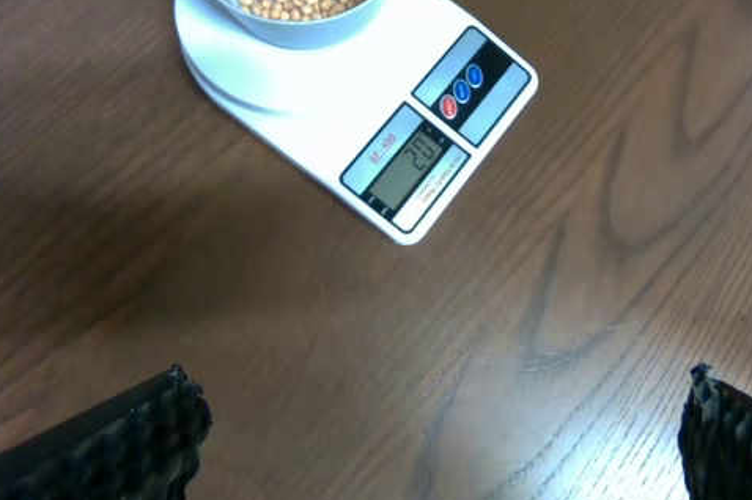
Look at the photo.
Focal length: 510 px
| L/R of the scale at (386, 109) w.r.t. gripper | Left |
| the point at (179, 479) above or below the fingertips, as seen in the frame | Below |
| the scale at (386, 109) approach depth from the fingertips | 0.25m |
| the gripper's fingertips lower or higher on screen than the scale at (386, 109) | Lower |
